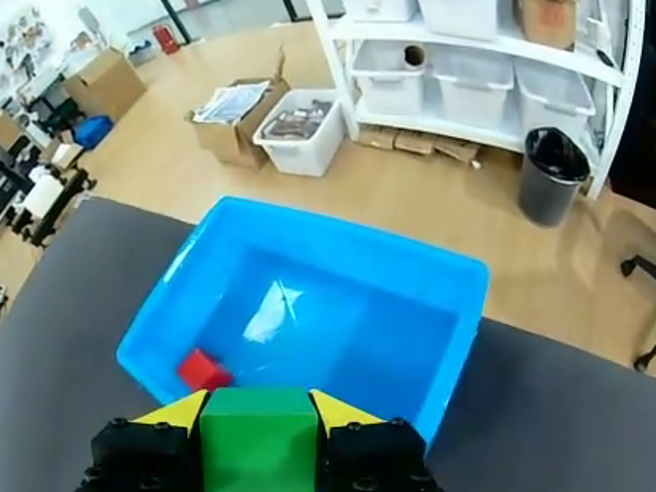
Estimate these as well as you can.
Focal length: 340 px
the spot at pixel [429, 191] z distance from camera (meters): 1.274
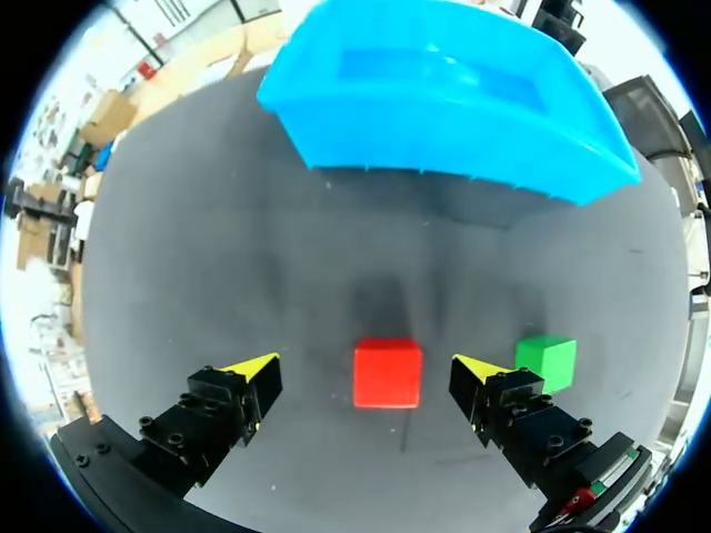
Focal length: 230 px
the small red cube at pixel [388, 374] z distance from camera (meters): 0.096
